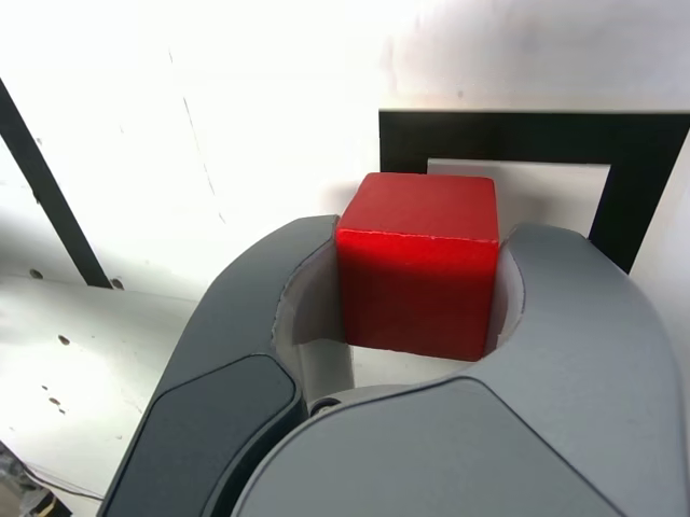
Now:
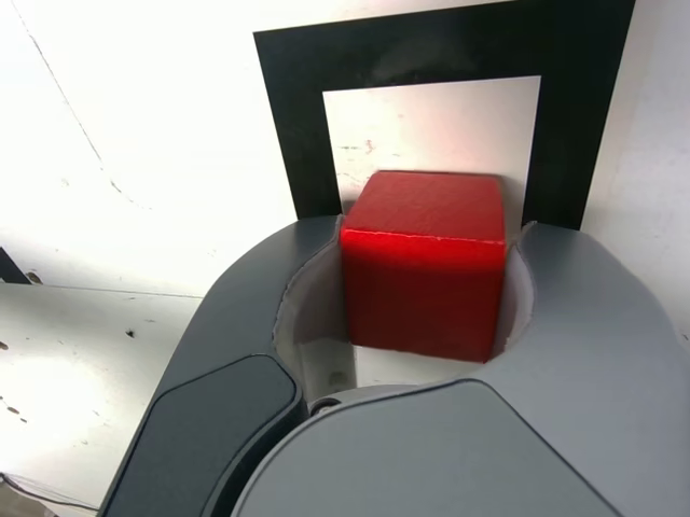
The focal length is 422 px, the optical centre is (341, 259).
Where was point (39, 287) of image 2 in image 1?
[119, 291]
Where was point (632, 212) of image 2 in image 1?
[670, 273]
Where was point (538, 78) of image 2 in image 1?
[608, 166]
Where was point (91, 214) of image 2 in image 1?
[190, 234]
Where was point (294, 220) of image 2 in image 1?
hidden
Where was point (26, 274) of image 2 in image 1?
[110, 280]
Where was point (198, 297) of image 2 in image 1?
hidden
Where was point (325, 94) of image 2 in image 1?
[429, 160]
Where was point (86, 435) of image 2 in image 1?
[122, 430]
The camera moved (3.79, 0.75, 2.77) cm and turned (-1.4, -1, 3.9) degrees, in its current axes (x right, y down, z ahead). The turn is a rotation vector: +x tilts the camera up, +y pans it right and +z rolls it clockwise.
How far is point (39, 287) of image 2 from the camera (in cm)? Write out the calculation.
In image 1: (119, 291)
Lens distortion: small
Without the rotation = (119, 291) rotated by (1.4, 1, -3.9) degrees = (131, 295)
Parallax in x = 131 − 39 = 92 px
Pixels from centre = 131 − 341 = -210 px
Depth = (focal length × move right − pixels from centre × move ahead) / parallax = (422 × 3.79 − (-210) × 2.77) / 92 = (1599.38 − (-581.7)) / 92 = 2181.08 / 92 = 23.7 cm
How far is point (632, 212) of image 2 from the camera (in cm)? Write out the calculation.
In image 1: (670, 273)
Lens distortion: small
Without the rotation = (670, 273) rotated by (1.4, 1, -3.9) degrees = (682, 240)
Parallax in x = 682 − 632 = 50 px
Pixels from centre = 682 − 341 = 341 px
Depth = (focal length × move right − pixels from centre × move ahead) / parallax = (422 × 3.79 − 341 × 2.77) / 50 = (1599.38 − 944.57) / 50 = 654.81 / 50 = 13.1 cm
